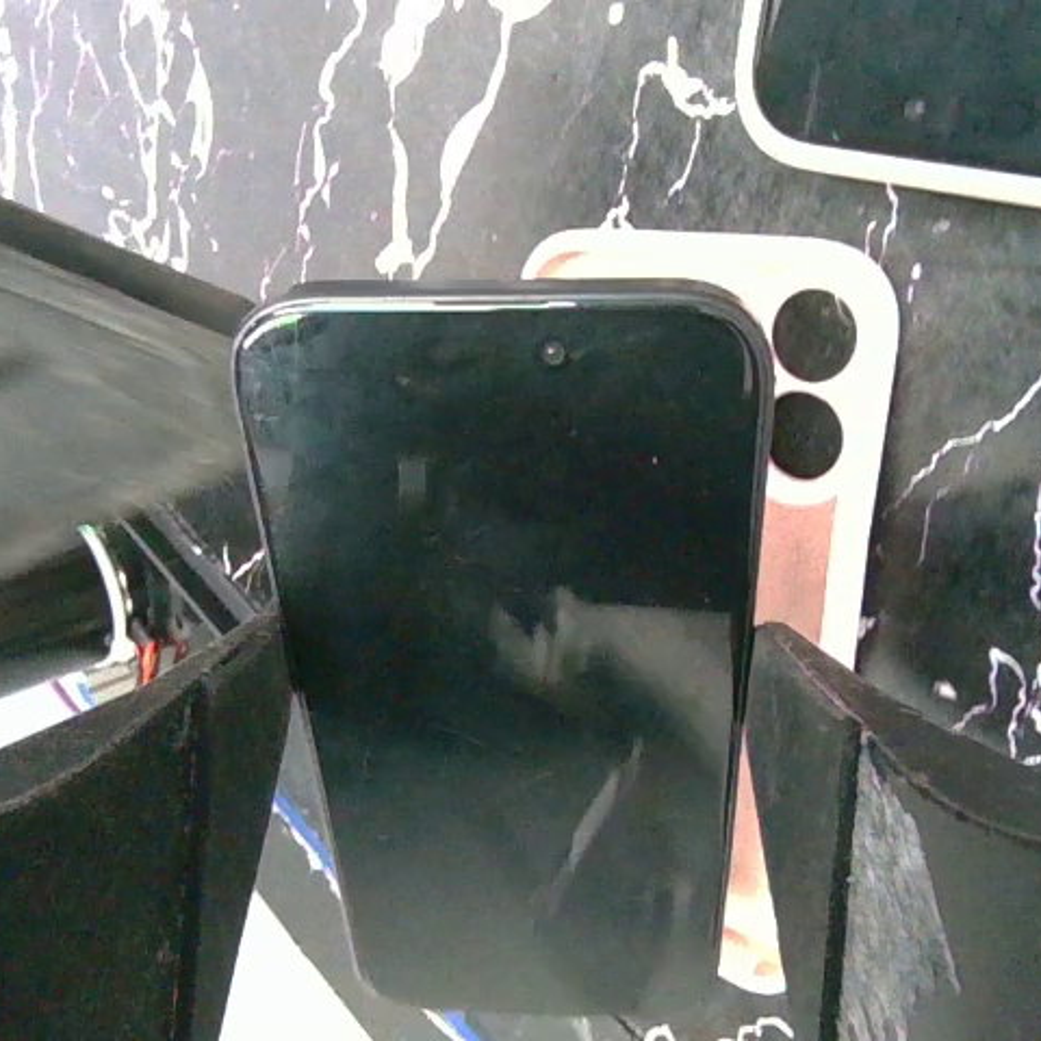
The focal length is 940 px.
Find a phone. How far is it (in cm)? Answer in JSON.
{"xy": [510, 432], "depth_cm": 12.5}
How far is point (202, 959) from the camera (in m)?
0.109
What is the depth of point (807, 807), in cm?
11.3
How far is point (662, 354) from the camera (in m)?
0.119
